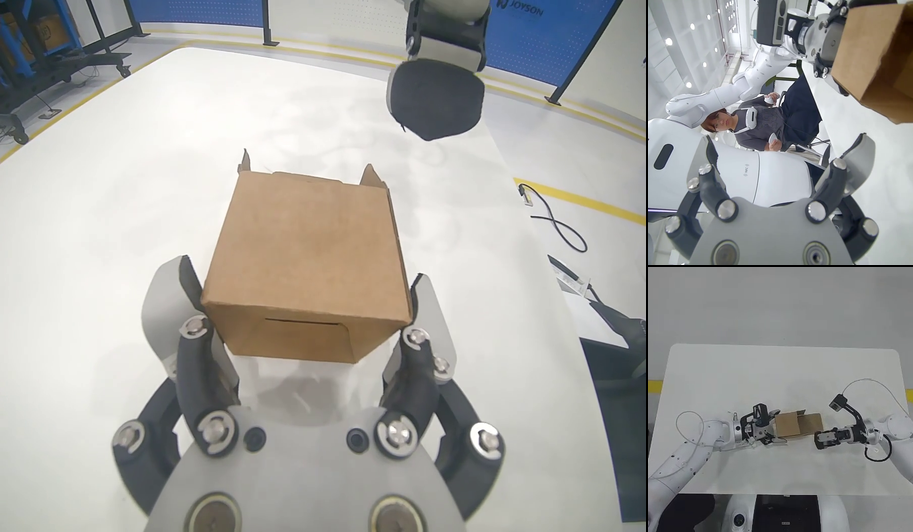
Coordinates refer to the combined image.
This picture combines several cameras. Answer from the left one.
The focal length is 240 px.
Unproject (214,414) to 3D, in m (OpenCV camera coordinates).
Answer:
(-0.024, 0.037, 0.060)

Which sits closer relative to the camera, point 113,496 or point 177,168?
point 113,496

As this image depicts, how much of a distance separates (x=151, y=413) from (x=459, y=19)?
24.1cm

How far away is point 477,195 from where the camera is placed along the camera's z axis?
281 mm

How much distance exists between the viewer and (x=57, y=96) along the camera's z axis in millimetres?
1590

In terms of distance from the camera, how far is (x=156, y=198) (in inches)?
8.77

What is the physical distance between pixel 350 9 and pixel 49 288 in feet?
10.075

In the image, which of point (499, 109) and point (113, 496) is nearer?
point (113, 496)

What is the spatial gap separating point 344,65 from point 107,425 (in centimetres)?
290.8

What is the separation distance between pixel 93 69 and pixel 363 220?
3081 millimetres

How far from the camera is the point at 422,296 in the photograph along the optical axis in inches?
4.18

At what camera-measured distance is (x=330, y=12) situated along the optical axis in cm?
206.8

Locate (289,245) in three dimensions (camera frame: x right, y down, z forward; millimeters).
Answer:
(-9, -11, 106)

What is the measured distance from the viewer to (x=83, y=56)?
1.619 meters

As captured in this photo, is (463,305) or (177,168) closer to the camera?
(463,305)

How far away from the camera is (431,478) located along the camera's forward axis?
0.050m

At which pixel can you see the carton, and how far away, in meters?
[307, 237], 0.109 meters

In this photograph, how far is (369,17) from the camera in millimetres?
2043
